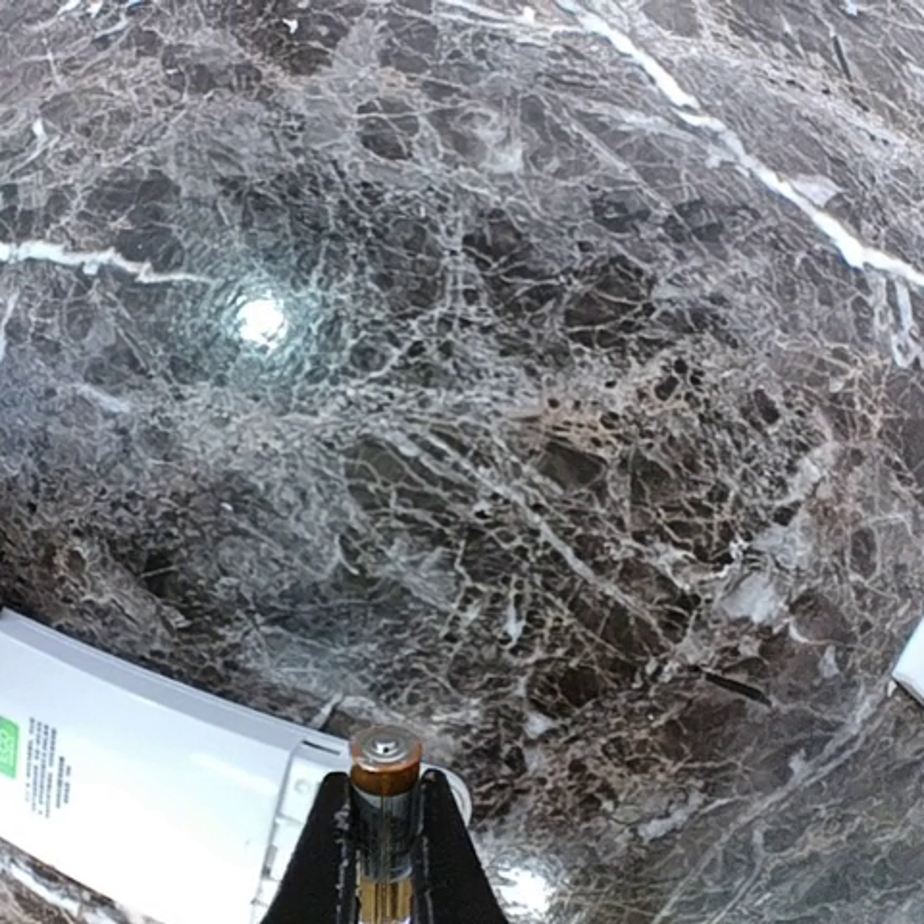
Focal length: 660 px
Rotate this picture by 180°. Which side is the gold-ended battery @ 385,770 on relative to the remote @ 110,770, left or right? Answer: Left.
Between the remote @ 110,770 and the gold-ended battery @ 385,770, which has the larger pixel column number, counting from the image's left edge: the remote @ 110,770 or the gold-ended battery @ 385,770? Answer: The gold-ended battery.
